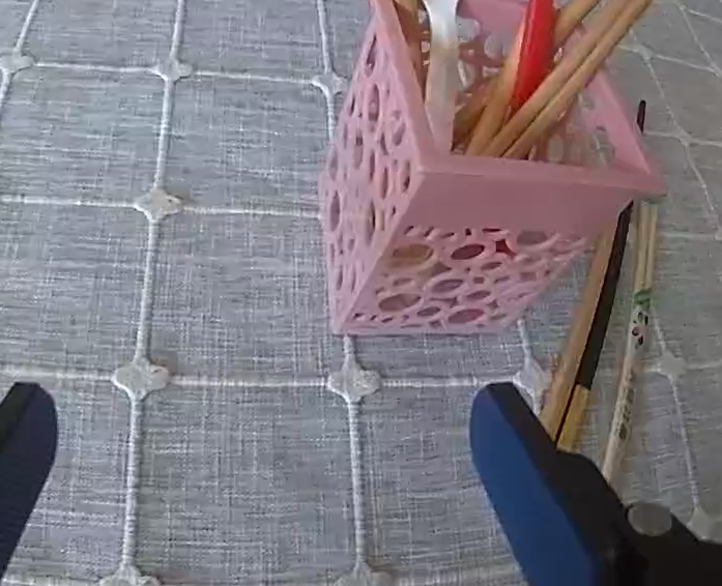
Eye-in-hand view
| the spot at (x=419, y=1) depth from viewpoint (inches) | 7 |
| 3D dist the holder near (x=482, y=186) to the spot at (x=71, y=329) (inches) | 6 |
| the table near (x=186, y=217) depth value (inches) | 9 |
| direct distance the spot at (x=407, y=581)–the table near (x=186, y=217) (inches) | 6 |
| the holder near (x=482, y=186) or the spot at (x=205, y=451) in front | holder near (x=482, y=186) |
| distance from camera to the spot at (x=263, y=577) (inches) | 7 |
